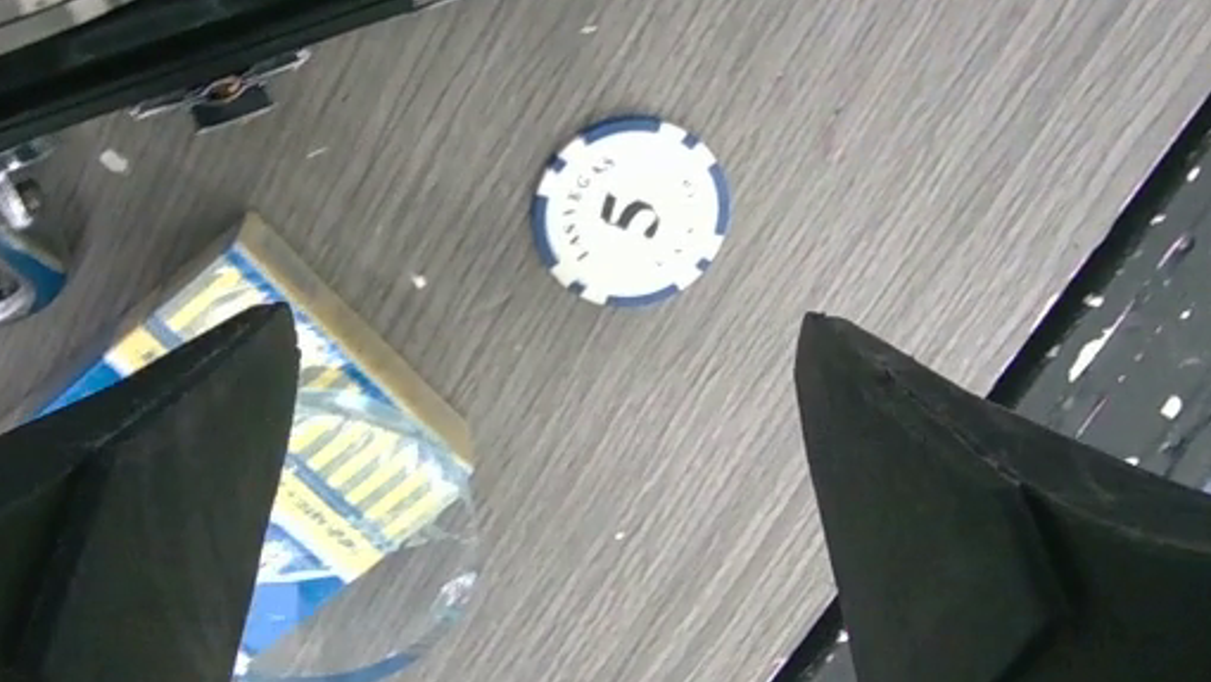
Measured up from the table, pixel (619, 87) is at 0.000m.
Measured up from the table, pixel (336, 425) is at 0.026m.
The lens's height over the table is 0.196m.
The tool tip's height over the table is 0.060m.
